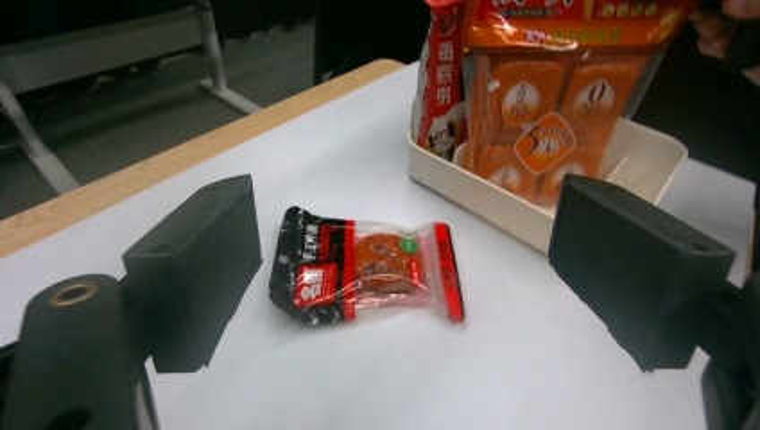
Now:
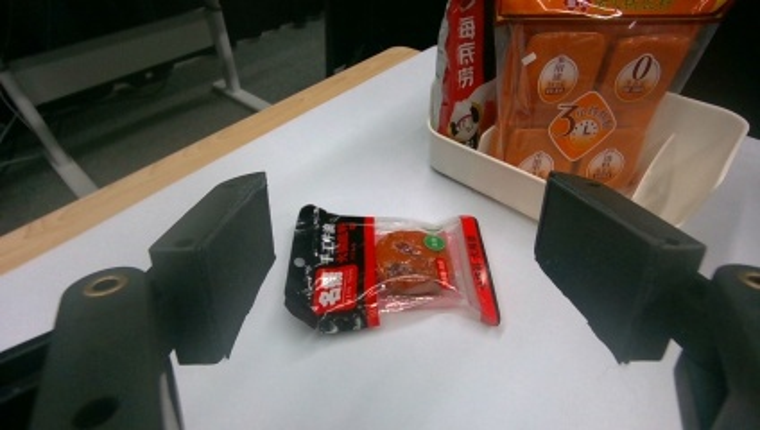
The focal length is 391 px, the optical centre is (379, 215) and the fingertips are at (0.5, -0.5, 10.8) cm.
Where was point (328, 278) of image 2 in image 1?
[310, 275]
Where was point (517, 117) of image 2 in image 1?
[485, 136]
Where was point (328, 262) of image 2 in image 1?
[310, 260]
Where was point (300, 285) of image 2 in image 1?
[283, 280]
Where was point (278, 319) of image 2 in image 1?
[263, 310]
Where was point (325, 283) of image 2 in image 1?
[306, 279]
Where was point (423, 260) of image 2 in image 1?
[398, 261]
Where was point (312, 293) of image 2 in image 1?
[295, 288]
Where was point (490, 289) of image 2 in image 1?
[457, 289]
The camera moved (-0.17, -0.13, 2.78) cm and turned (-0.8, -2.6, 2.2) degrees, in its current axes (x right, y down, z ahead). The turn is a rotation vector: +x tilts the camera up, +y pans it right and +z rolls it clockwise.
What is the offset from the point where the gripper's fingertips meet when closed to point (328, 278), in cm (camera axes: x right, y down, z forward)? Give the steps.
Same point in image 1: (310, 275)
Lens distortion: small
Corrected for the turn = (310, 275) rotated by (0.8, 2.6, -2.2) degrees = (331, 271)
Disparity in y = 271 − 278 = -7 px, too small to triangulate
Depth ≈ 29.3 cm
Right of the camera = (x − centre x) × depth / focal length = (328 − 379) × 29.3 / 391 = -3.8 cm
Down from the camera = (y − centre y) × depth / focal length = (278 − 215) × 29.3 / 391 = 4.7 cm
Offset = (right, down, depth) − fingertips = (-3.8, 4.7, 29.3) − (0.5, -0.5, 10.8) = (-4.3, 5.2, 18.5) cm
Between the fingers? no
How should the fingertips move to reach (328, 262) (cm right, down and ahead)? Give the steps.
Same point in image 1: (310, 260)
Lens distortion: small
Corrected for the turn = (310, 260) rotated by (0.8, 2.6, -2.2) degrees = (330, 256)
Disparity in y = 256 − 262 = -6 px, too small to triangulate
Depth ≈ 30.6 cm
Right of the camera = (x − centre x) × depth / focal length = (328 − 379) × 30.6 / 391 = -4.0 cm
Down from the camera = (y − centre y) × depth / focal length = (262 − 215) × 30.6 / 391 = 3.7 cm
Offset = (right, down, depth) − fingertips = (-4.0, 3.7, 30.6) − (0.5, -0.5, 10.8) = (-4.5, 4.2, 19.8) cm
Between the fingers? no
